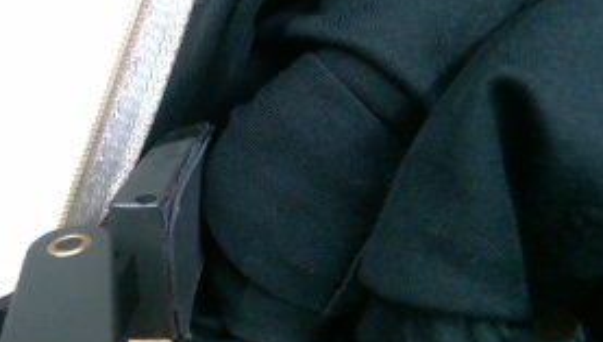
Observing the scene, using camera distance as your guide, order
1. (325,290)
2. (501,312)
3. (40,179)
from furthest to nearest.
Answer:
(40,179), (325,290), (501,312)

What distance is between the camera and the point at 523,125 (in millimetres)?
62

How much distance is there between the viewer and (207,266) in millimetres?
93

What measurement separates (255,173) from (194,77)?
0.021m

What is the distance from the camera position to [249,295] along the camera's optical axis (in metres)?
0.089

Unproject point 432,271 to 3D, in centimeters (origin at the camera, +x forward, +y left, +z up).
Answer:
(6.6, -1.8, -1.4)

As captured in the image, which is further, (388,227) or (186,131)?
(186,131)

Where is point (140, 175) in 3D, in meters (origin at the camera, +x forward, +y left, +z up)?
(0.079, 0.027, -0.001)

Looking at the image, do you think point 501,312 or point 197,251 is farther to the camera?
point 197,251

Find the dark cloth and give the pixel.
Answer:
(434, 94)

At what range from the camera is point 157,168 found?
0.263 ft

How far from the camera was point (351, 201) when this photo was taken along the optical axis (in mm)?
82

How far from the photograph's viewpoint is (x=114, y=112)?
0.280 feet

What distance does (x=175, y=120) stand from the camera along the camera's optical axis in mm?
90

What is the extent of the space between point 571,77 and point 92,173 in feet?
0.260

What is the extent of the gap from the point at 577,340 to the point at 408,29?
5.2 centimetres

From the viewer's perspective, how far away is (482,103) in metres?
0.063
